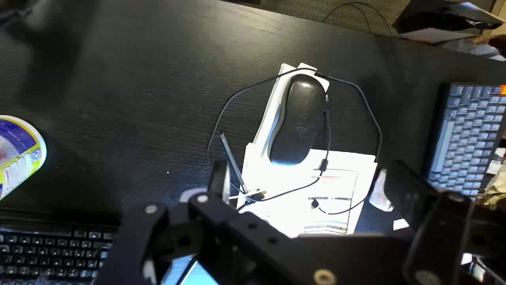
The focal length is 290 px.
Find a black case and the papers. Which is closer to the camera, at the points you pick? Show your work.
Black case: at (300, 119), depth ≈ 49.6 cm
Papers: at (336, 186), depth ≈ 61.9 cm
Compare the depths: 49.6 < 61.9
Closer to the camera: black case
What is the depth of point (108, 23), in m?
0.450
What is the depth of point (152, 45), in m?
0.472
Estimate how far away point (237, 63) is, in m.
0.508
